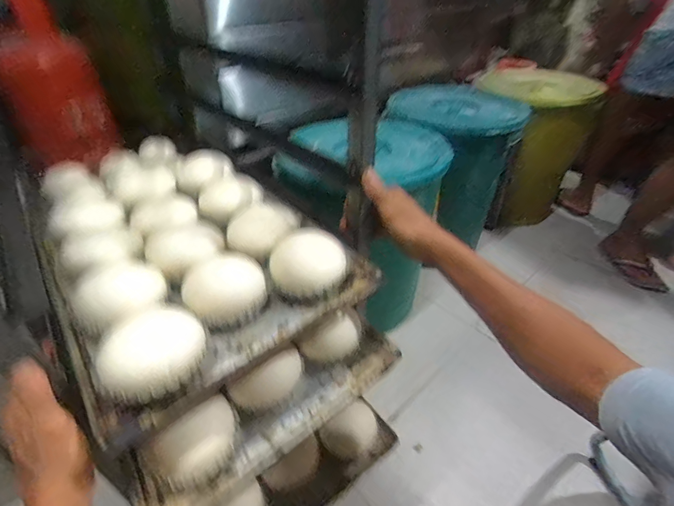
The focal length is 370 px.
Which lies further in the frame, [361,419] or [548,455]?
[548,455]

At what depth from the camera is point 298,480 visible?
0.550m

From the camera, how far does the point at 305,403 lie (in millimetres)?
444

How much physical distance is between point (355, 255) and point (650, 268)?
5.017 feet

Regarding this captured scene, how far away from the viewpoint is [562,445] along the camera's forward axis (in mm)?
834

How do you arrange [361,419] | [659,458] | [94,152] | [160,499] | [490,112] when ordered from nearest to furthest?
[659,458] → [160,499] → [361,419] → [490,112] → [94,152]

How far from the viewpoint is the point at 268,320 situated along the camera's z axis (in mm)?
414

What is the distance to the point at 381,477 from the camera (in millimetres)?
836

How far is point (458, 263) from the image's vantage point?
426 millimetres

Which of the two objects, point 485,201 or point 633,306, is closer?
point 633,306

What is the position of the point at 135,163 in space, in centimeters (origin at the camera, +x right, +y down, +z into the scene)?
(-50.2, -22.2, 91.2)

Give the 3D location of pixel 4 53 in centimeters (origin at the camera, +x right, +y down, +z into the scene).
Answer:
(-109.4, -65.7, 120.6)

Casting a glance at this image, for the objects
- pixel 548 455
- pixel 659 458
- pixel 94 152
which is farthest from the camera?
pixel 94 152

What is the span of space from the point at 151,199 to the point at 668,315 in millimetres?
1549

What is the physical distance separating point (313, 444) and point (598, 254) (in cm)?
136.7

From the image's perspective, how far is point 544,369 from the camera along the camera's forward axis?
1.275ft

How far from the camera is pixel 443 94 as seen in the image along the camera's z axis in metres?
1.253

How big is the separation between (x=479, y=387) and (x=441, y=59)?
1.046m

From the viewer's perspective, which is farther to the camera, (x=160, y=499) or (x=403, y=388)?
(x=403, y=388)

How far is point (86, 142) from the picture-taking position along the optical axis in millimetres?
1328

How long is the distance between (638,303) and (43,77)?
2176 mm

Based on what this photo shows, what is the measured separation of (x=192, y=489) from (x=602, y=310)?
1421 millimetres

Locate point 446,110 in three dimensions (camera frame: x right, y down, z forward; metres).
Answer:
(0.372, -0.481, 1.239)
